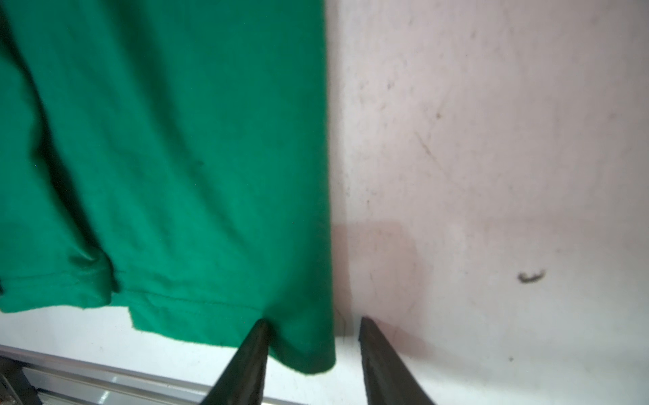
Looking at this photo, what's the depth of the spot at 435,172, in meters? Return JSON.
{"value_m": 0.070}
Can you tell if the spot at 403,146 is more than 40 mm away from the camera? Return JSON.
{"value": true}
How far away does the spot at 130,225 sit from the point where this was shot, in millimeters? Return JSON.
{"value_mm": 102}
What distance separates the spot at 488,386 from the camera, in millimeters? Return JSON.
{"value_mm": 87}
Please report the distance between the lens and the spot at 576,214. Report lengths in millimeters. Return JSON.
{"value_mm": 64}
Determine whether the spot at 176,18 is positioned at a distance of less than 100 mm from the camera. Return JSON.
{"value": true}
